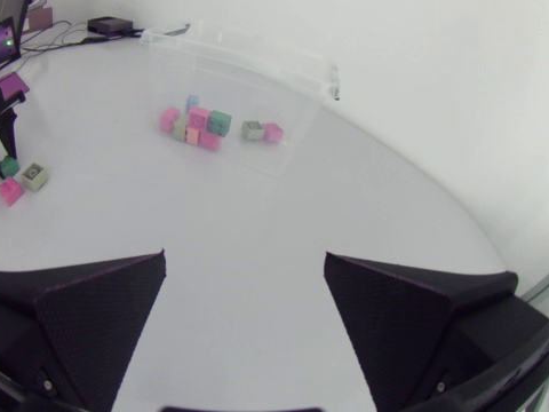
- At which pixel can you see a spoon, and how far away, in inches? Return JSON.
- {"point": null, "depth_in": null}
